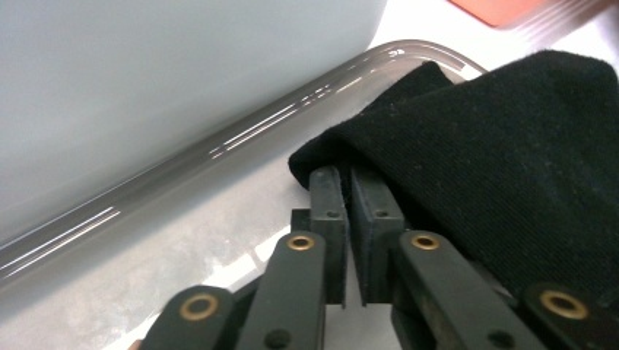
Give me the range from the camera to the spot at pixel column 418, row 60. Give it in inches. It's roughly 6.4 inches from the lens.
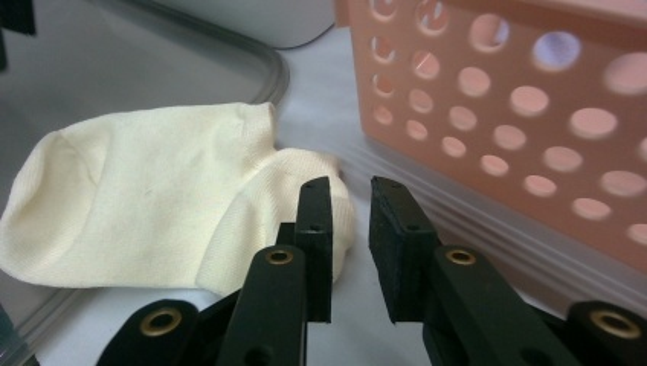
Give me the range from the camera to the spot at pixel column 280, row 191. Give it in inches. It's roughly 4.6 inches from the lens.
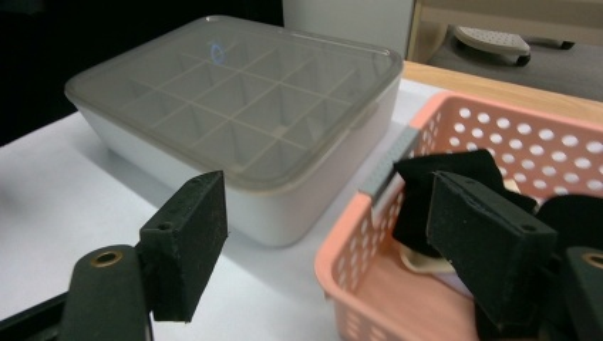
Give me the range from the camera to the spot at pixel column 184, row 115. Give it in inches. It's roughly 12.3 inches from the lens.
